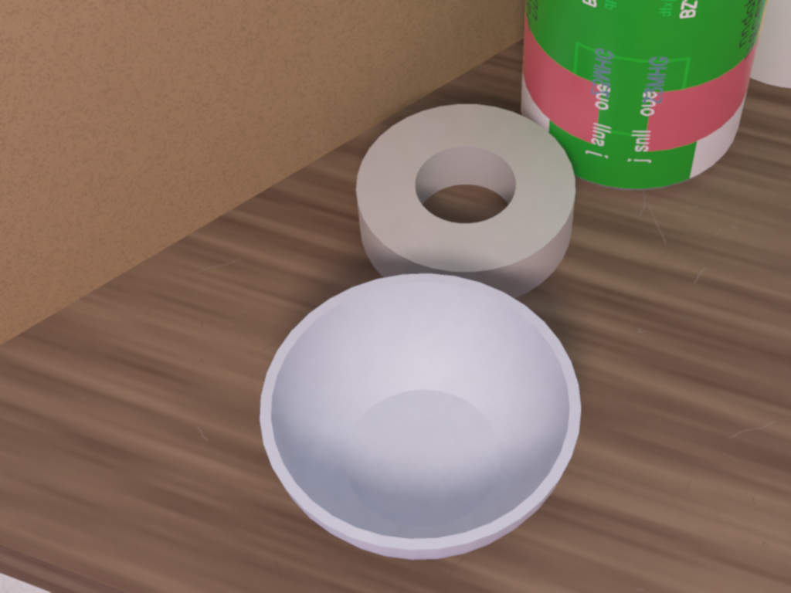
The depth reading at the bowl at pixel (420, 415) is 40.2 centimetres.
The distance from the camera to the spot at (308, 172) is 46.4 centimetres.
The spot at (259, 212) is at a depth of 45.4 centimetres.
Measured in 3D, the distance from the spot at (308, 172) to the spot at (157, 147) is 6.6 centimetres.
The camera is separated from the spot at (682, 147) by 43.3 centimetres.
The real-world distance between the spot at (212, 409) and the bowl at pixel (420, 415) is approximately 6.3 centimetres.
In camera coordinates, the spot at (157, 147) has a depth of 41.3 centimetres.
